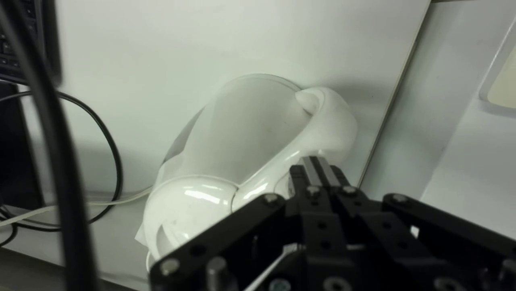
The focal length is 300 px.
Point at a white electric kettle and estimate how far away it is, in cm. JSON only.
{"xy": [267, 122], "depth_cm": 24.5}
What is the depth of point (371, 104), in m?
0.367
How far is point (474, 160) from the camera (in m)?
0.233
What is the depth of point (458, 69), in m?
0.245
